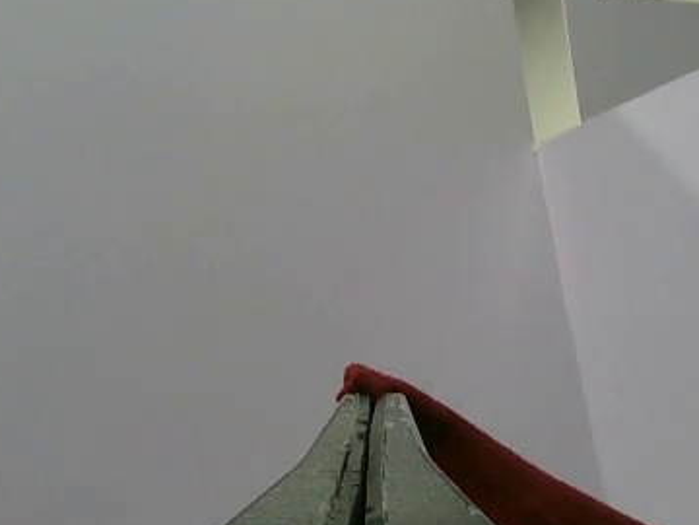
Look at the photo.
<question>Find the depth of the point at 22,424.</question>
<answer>85.7cm</answer>
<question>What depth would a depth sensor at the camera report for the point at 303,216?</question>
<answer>103.1cm</answer>
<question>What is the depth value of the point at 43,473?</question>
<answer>85.8cm</answer>
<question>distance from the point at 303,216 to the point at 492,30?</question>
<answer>46.2cm</answer>
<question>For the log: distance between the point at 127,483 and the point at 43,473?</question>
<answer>9.0cm</answer>
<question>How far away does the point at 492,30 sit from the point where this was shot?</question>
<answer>120.7cm</answer>
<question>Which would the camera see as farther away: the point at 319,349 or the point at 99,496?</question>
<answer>the point at 319,349</answer>
